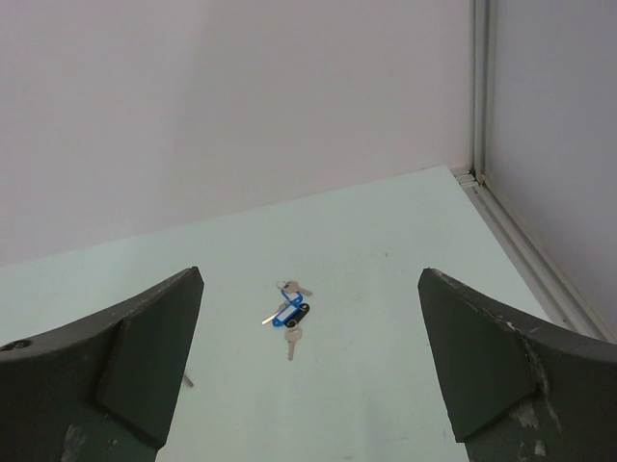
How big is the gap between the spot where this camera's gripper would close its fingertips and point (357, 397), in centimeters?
34.8

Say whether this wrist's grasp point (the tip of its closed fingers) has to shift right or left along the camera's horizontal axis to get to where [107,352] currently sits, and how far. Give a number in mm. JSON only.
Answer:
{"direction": "left", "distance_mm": 44}

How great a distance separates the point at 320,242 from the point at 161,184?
0.366m

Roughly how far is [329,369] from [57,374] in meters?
0.446

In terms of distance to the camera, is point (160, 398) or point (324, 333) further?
point (324, 333)

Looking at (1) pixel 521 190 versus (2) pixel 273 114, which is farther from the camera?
(2) pixel 273 114

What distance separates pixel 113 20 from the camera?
600 mm

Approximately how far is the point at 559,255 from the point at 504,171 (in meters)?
0.192

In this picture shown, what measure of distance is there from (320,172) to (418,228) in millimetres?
243

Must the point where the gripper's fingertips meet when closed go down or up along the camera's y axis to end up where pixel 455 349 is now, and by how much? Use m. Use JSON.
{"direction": "down", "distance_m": 0.018}

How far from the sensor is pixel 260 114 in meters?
0.701

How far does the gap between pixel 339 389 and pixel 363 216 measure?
1.111 ft

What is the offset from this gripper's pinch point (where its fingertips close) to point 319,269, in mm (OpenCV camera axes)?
(12, 42, 476)

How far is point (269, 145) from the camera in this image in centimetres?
74.0

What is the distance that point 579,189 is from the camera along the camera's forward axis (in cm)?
46.3

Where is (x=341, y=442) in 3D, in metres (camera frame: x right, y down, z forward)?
(0.032, 0.229, 0.410)

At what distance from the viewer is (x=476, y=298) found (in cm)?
10.8

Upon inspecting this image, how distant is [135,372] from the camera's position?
0.094 m

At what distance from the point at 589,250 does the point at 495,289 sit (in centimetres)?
12.1

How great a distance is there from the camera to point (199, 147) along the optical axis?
73.8 cm

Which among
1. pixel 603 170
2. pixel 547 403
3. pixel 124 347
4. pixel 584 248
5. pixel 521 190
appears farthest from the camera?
pixel 521 190

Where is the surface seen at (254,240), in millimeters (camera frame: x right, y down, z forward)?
(-114, 12, 731)

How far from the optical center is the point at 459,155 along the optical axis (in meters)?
0.762

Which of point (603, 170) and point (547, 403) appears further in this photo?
point (603, 170)

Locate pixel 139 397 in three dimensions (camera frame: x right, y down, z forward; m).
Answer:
(-0.045, 0.042, 0.096)

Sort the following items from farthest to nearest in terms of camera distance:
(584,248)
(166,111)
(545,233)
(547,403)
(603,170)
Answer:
(166,111)
(545,233)
(584,248)
(603,170)
(547,403)

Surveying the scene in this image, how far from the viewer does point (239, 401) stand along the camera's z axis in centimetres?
47.7
